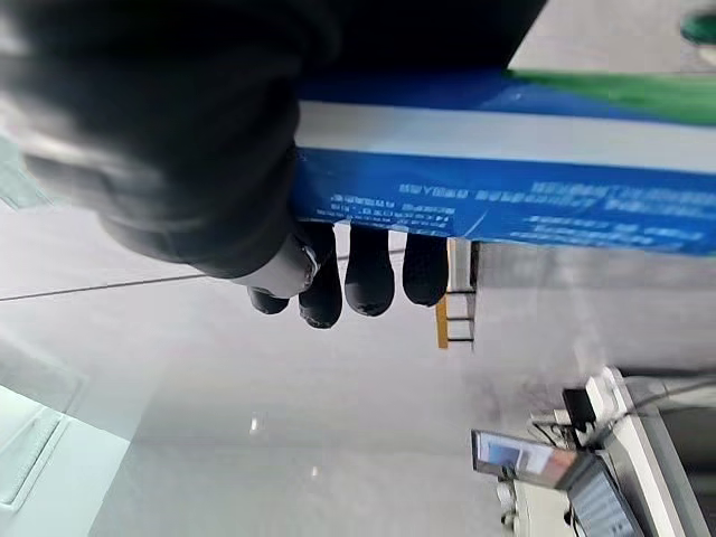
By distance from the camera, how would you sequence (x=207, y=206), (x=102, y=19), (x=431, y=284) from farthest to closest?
(x=431, y=284) → (x=207, y=206) → (x=102, y=19)

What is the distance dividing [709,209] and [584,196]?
0.024 meters

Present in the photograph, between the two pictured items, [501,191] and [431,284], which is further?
[431,284]

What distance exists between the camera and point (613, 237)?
80 mm

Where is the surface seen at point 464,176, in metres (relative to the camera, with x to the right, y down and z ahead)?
(0.027, -0.024, 0.077)

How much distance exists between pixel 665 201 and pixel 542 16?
35.6cm

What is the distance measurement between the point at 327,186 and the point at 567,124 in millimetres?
51

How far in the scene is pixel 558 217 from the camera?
79 mm

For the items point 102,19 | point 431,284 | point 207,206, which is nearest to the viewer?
point 102,19

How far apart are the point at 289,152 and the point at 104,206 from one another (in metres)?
0.039

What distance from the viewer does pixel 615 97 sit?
2.79 inches

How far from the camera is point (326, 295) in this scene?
0.124 meters

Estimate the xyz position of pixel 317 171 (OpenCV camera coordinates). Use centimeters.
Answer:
(-0.6, -2.7, 8.4)

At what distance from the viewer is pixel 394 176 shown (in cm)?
8.0

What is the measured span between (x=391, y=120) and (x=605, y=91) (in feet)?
0.143

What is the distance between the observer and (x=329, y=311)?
129 mm

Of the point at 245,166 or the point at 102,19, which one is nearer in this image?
the point at 102,19

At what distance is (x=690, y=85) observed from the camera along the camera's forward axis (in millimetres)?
74

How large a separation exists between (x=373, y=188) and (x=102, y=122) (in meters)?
0.053

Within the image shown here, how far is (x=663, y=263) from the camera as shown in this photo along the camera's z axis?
0.511m

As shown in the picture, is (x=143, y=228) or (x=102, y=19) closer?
(x=102, y=19)

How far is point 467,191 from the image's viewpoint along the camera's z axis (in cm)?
8.0

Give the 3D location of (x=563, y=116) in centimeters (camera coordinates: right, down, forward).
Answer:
(4.5, -3.4, 7.1)
